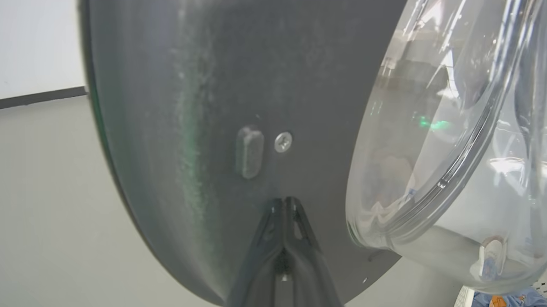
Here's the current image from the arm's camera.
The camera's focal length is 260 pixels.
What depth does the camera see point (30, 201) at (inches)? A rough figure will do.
29

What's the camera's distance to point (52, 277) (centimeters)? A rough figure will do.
57

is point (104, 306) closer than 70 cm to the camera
Yes

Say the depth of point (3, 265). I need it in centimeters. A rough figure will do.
58

